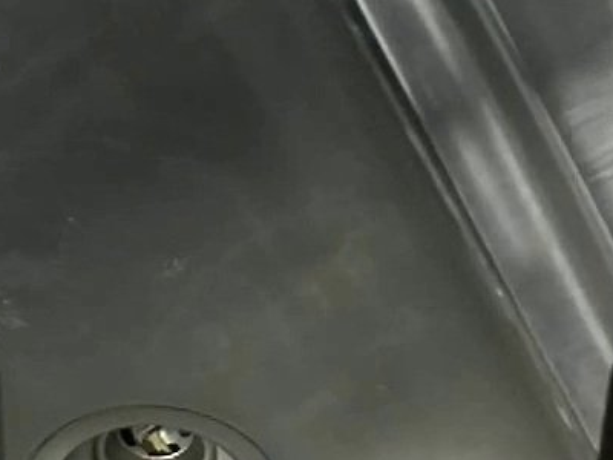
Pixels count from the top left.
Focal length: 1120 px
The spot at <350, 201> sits 398 millimeters from the camera.
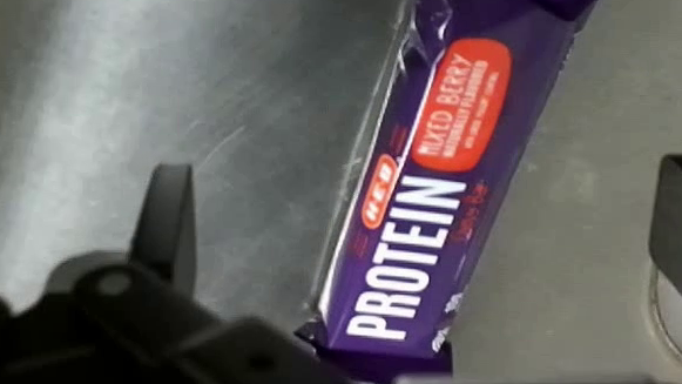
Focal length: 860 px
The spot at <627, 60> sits 230 millimeters from the camera.
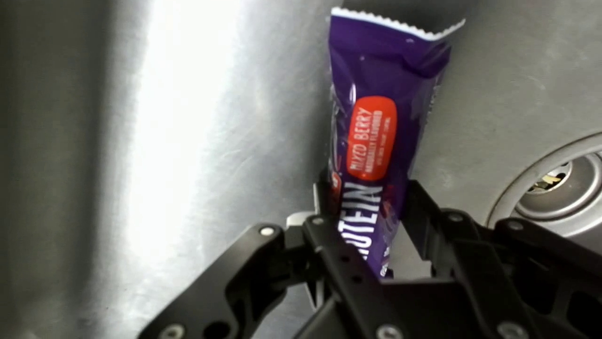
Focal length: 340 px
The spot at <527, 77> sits 148 millimeters from the camera.
